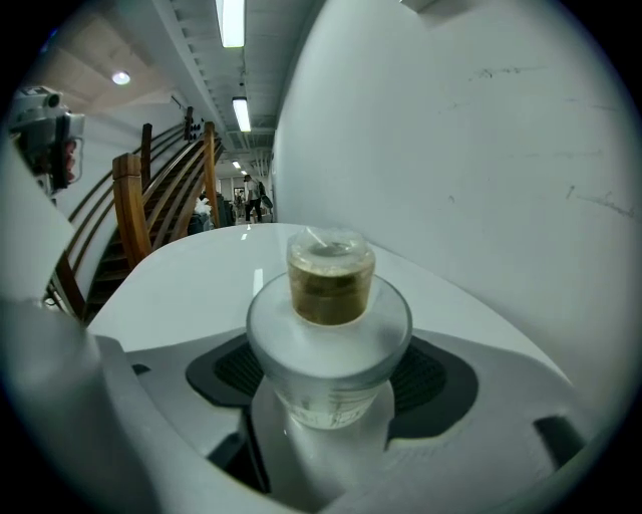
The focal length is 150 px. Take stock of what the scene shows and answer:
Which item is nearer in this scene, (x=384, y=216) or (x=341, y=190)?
(x=384, y=216)

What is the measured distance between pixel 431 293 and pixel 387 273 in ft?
0.23

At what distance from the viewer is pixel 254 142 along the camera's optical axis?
350.5 centimetres

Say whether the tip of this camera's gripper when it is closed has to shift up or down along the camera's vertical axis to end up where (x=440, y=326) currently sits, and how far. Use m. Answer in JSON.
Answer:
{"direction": "down", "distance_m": 0.021}

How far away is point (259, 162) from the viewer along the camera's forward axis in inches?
153.75

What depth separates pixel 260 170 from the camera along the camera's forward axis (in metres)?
4.00

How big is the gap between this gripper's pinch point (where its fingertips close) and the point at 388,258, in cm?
22.3

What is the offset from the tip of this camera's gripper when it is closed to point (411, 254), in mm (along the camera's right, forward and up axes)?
(182, 163, 50)

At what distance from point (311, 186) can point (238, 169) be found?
441.8cm

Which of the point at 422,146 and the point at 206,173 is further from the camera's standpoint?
the point at 206,173

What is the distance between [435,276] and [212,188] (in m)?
3.43

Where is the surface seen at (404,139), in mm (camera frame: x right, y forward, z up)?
(161, 230, 221)

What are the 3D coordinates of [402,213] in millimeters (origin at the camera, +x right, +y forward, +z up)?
(163, 278, 80)

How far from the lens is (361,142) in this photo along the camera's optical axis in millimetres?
352

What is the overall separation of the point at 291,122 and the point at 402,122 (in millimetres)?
1432

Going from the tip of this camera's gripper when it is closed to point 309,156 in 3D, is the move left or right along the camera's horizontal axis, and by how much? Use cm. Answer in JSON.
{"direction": "left", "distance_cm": 6.5}

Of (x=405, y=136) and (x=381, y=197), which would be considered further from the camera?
(x=381, y=197)

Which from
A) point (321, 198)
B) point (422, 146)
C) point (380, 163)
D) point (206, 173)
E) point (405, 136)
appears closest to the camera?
point (422, 146)

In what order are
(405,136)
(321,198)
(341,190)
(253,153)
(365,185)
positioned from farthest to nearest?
(253,153) > (321,198) > (341,190) > (365,185) > (405,136)

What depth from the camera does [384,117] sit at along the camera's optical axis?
0.846 ft

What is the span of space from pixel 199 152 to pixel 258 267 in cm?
328.6

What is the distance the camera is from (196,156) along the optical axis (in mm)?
1920

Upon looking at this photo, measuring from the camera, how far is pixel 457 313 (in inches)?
5.12

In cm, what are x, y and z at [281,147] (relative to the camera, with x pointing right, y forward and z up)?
(-59.0, 189.6, 154.0)

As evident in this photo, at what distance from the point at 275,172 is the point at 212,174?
4.118 ft

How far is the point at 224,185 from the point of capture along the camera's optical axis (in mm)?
3856

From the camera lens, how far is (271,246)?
30.3 centimetres
